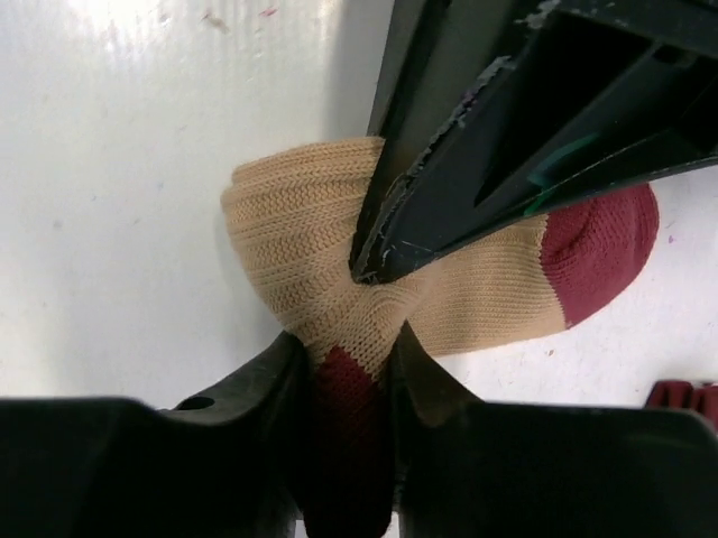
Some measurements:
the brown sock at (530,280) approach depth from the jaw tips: 0.7 centimetres.
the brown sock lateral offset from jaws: 5.8 centimetres to the right.
